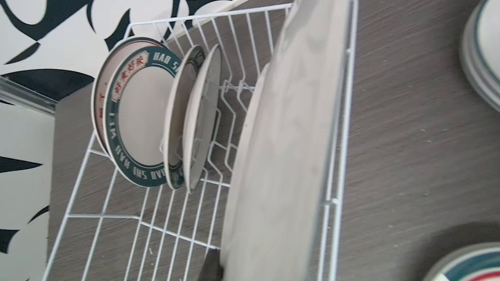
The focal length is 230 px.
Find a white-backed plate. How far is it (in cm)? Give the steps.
Location: (193, 61)
Endpoints: (168, 184), (191, 47)
Apparent size = √((191 - 168)² + (184 - 47)²) = 139 px
Real size ≈ 15.2 cm
Depth = focal length · real size / apparent size = 230 · 15.2 / 139 = 25.2 cm
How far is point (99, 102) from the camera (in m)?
0.280
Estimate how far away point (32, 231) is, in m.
0.515
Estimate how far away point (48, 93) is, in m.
0.601
